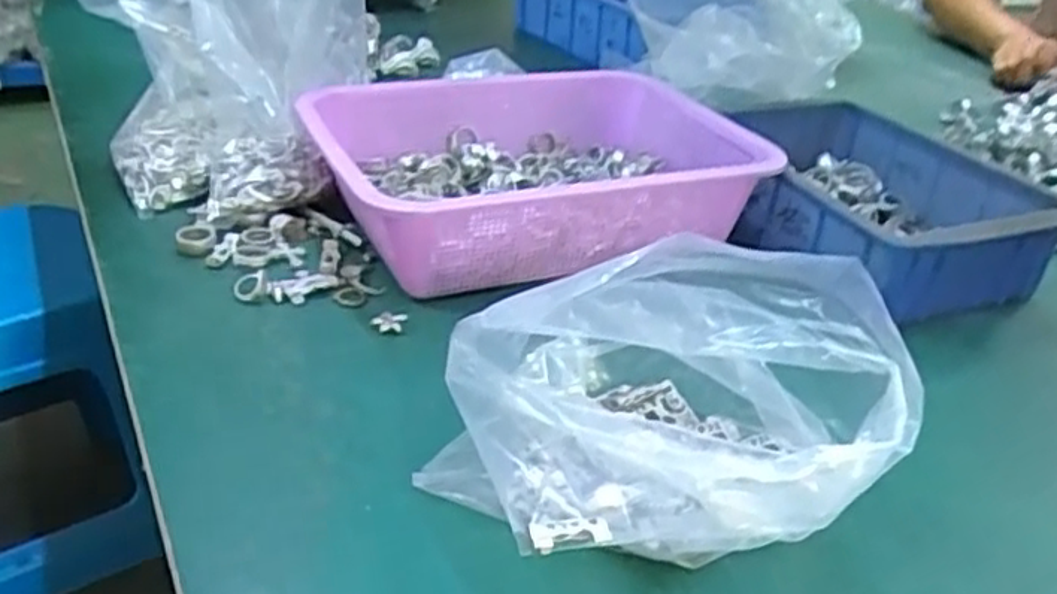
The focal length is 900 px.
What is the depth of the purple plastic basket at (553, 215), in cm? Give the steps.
Endpoints: (339, 191), (786, 163)
Actual span ~ 33.1 cm
Apparent span = sqrt((786 - 339)**2 + (191 - 163)**2) = 448 px
Depth = focal length * actual span / apparent span = 900 * 33.1 / 448 = 66.5 cm
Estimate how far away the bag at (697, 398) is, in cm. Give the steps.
Endpoints: (446, 386), (923, 415)
Actual span ~ 21.0 cm
Apparent span = sqrt((923 - 446)**2 + (415 - 386)**2) = 478 px
Depth = focal length * actual span / apparent span = 900 * 21.0 / 478 = 39.5 cm
